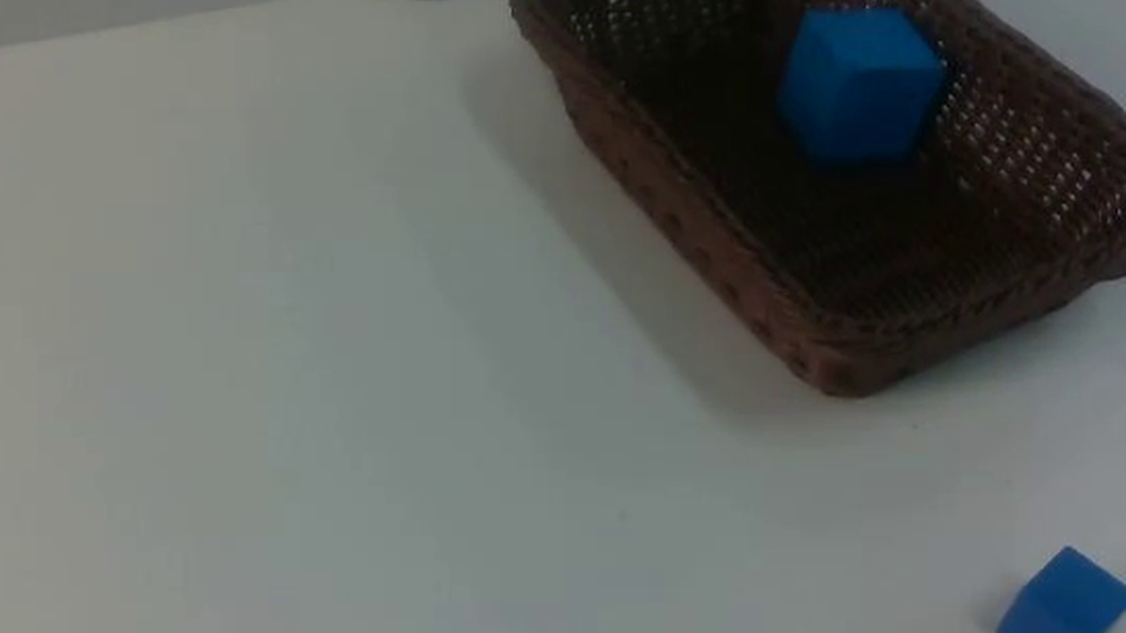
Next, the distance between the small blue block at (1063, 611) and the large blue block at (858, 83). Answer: 26.4 cm
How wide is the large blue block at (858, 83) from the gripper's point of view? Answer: 7.4 cm
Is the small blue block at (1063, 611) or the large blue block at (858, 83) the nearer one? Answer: the small blue block
